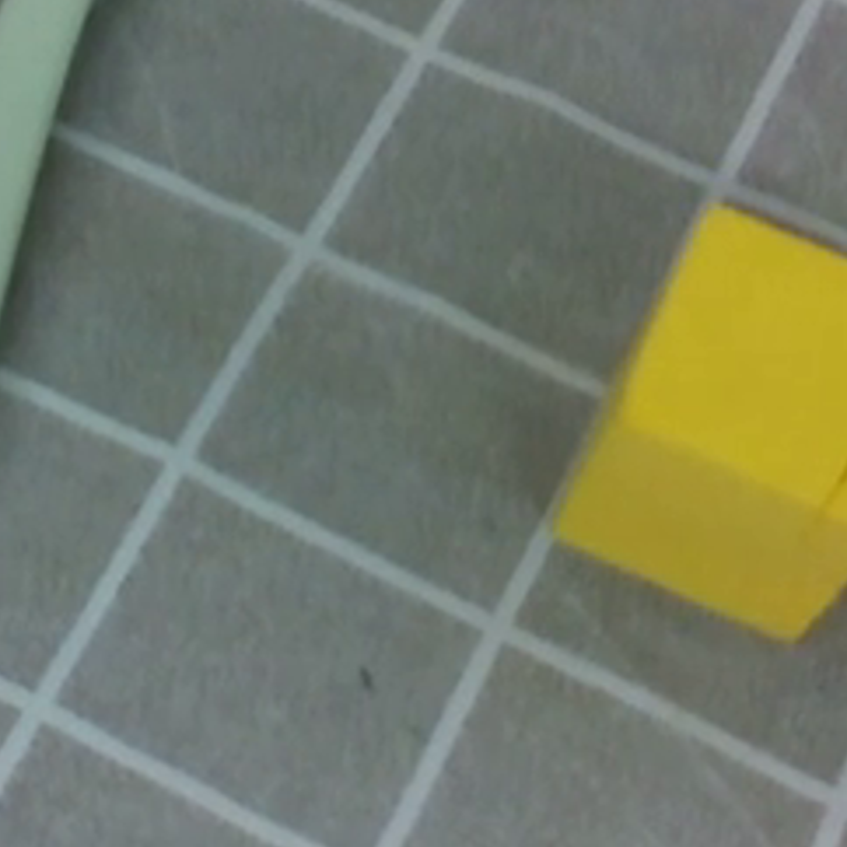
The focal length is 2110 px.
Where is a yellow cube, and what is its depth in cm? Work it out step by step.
Position in the image: (754, 456)
Opposite edges: (691, 600), (845, 259)
Apparent size = √((845 - 691)² + (600 - 259)²) = 374 px
True size ≈ 4.9 cm
Distance = focal length × true size / apparent size = 2110 × 4.9 / 374 = 27.6 cm
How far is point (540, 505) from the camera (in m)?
0.29
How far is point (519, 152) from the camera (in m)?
0.31
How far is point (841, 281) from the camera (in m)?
0.27
